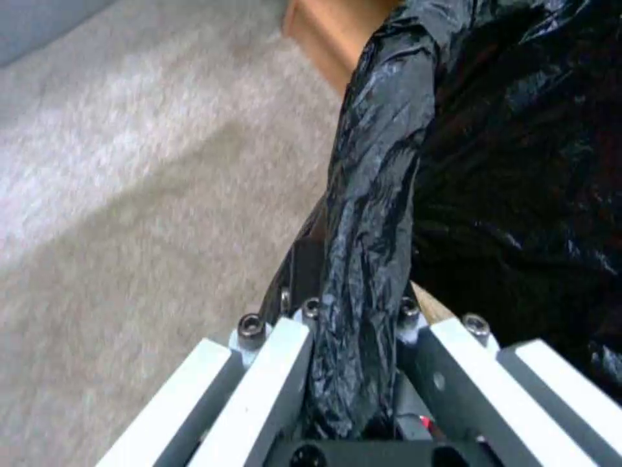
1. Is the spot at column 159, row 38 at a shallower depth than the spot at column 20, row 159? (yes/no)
No.
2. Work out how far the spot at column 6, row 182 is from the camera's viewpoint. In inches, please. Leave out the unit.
13.7
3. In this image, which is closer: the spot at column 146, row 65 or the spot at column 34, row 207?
spot at column 34, row 207
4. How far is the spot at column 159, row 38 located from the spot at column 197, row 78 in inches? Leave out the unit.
3.1
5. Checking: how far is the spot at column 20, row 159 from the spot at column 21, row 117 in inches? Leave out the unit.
1.9
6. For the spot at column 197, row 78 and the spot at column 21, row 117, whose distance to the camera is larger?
spot at column 197, row 78
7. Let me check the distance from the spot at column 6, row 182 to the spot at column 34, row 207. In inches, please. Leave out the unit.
1.4
